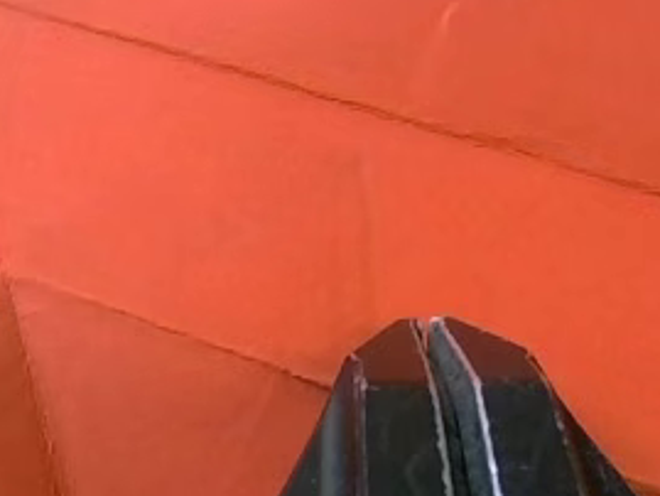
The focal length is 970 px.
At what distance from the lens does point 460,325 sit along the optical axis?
9.2cm

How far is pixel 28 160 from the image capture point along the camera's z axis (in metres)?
0.120

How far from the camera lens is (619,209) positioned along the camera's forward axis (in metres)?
0.110

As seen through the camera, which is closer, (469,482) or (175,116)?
(469,482)

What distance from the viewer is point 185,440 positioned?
9.9 centimetres

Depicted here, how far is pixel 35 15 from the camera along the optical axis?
5.25 inches

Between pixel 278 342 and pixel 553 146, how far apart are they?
0.040 meters

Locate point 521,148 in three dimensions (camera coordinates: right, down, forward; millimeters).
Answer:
(23, -12, 115)

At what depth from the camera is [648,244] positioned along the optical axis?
4.20 inches

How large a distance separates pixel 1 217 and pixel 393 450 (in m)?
0.067

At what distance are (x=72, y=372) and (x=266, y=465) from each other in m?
0.024

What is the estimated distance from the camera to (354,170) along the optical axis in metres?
0.116

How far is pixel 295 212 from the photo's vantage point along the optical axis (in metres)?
0.113

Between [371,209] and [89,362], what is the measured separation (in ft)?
0.118

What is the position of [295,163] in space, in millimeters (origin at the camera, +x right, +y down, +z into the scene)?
(-4, -10, 117)

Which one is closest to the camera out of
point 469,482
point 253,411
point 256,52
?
point 469,482

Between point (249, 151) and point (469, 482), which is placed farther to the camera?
point (249, 151)

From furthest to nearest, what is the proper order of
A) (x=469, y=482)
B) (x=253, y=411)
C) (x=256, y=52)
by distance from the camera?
1. (x=256, y=52)
2. (x=253, y=411)
3. (x=469, y=482)

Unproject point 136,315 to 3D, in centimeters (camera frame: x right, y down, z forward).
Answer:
(-2.1, 0.8, 10.7)

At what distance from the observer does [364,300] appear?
0.350ft

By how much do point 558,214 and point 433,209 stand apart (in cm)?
1.4

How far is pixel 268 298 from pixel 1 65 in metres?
0.052

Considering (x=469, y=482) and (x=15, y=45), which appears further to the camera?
(x=15, y=45)
